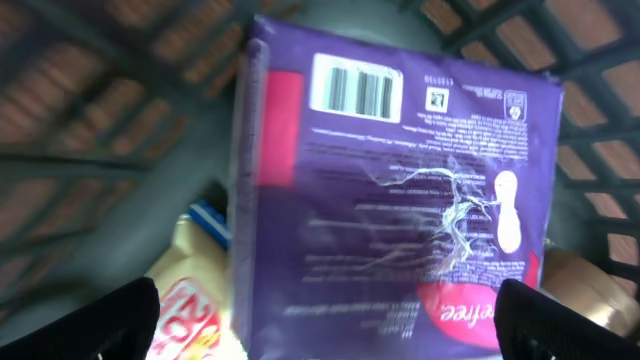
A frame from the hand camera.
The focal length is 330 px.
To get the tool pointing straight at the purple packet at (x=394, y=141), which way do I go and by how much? Right: 25mm; up: 36mm
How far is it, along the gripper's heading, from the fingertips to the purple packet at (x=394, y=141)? 33mm
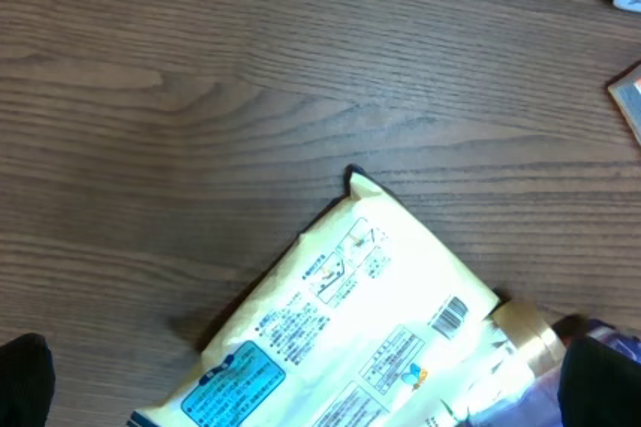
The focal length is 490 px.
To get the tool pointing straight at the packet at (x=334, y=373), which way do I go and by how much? Right: 23mm; down: 164mm
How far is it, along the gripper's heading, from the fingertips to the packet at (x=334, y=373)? 151mm
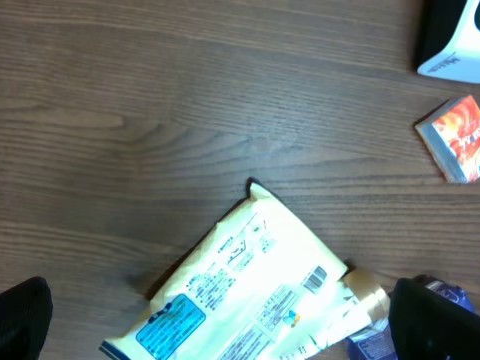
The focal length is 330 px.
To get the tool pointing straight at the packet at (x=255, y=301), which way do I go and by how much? Right: 39mm; down: 166mm
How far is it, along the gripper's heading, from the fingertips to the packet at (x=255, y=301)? 155mm
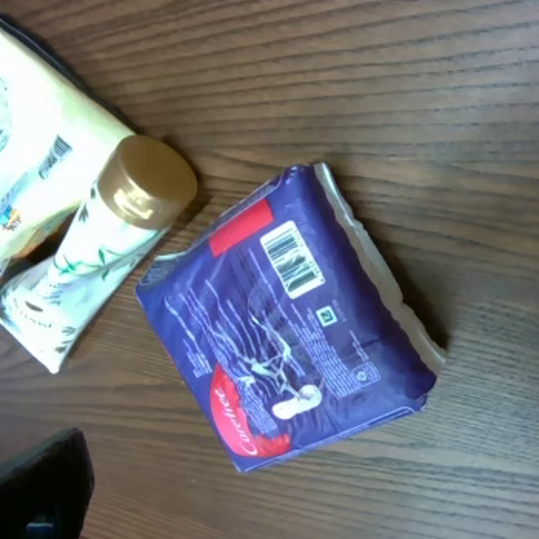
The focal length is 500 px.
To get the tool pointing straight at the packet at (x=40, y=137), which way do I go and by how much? Left: 171mm; up: 23mm
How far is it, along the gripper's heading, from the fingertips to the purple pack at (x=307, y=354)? 129mm
